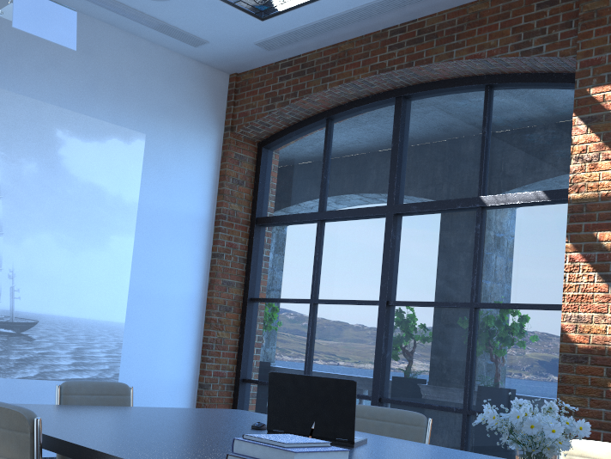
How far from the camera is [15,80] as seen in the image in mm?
6292

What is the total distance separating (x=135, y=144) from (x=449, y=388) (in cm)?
359

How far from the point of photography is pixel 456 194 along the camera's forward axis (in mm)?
6415

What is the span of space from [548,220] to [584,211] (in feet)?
2.25

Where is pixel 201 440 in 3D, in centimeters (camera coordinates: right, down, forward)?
(-40, 81, 286)

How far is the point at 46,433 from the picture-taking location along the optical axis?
261 cm

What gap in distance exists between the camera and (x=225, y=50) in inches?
291

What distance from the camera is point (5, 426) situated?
2368mm

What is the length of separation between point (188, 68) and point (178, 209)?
1.42 meters

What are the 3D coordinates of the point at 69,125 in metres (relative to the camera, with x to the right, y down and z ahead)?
(-2.08, -0.91, 6.63)

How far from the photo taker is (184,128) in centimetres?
755

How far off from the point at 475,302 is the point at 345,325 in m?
1.36

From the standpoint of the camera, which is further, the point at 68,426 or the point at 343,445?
the point at 343,445

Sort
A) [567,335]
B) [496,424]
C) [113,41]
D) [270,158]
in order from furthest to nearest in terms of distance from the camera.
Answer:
1. [270,158]
2. [113,41]
3. [567,335]
4. [496,424]

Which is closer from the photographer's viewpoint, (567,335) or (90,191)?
(567,335)

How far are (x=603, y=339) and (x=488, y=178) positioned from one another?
1786mm

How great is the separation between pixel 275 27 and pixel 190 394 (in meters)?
3.58

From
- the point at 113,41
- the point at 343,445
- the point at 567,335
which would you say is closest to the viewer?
the point at 343,445

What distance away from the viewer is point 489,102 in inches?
250

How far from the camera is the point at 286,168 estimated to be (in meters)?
7.89

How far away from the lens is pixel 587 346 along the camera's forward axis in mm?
4941

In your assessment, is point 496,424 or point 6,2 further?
point 6,2

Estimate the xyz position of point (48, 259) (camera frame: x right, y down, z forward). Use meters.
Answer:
(-2.21, 0.25, 6.41)
